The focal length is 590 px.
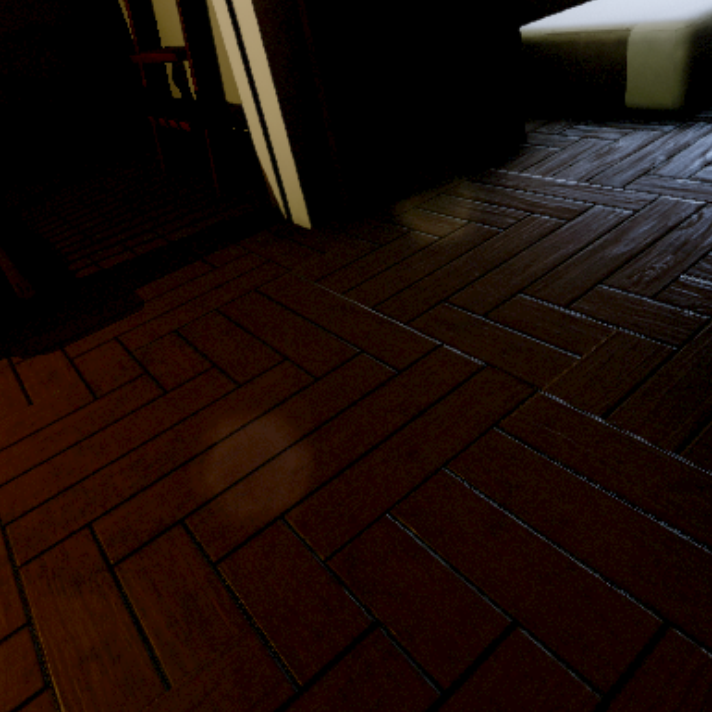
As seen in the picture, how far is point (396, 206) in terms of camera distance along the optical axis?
224 centimetres

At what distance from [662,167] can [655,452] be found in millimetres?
1401

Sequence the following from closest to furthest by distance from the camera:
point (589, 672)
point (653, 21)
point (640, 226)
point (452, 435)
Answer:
point (589, 672), point (452, 435), point (640, 226), point (653, 21)

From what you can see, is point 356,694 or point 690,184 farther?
point 690,184

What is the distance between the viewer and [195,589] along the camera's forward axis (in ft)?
3.38

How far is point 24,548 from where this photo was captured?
1190mm

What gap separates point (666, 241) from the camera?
163 centimetres

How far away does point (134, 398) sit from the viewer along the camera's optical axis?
1537 mm

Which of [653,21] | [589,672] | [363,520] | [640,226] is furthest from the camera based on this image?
[653,21]

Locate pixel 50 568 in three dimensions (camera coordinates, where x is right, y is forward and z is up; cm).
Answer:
(-57, 113, -39)

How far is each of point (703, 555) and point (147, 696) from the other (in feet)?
2.76

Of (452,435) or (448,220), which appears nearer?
(452,435)

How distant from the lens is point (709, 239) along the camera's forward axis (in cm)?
159

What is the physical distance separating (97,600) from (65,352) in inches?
38.8

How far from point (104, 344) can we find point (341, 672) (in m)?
1.29

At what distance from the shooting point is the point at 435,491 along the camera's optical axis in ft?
3.58

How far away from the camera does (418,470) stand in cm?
114

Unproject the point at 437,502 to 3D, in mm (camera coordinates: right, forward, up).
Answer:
(145, 1072, -255)

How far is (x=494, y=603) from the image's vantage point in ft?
2.96

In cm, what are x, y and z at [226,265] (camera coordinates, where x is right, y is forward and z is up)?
(-47, 211, 33)

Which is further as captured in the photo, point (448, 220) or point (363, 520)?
point (448, 220)

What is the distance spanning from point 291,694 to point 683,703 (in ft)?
1.65

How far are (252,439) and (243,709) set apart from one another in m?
0.56
